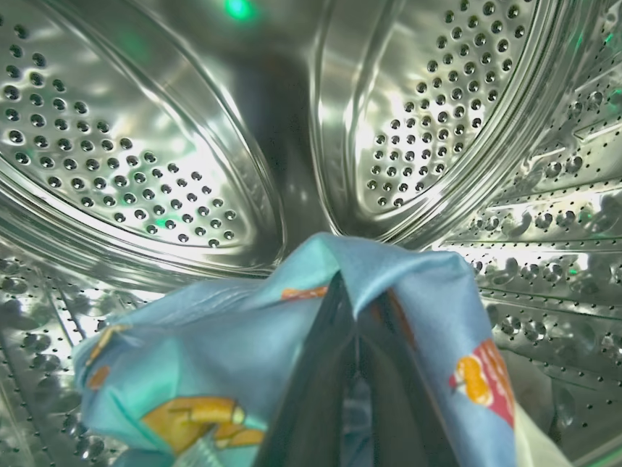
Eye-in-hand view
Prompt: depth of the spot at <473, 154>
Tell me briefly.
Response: That's 12.3 inches.

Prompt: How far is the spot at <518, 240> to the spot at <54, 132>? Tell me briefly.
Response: approx 14.4 inches

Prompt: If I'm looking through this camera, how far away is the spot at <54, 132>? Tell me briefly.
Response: I'd say 11.5 inches.

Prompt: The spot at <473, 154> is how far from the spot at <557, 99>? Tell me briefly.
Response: 3.2 inches

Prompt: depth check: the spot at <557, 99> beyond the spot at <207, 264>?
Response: No

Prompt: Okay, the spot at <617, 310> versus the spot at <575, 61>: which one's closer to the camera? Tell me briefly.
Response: The spot at <617, 310> sits closer.

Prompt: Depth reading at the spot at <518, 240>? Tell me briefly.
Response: Somewhere near 10.3 inches.

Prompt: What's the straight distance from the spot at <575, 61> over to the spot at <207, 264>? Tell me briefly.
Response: Around 14.1 inches.

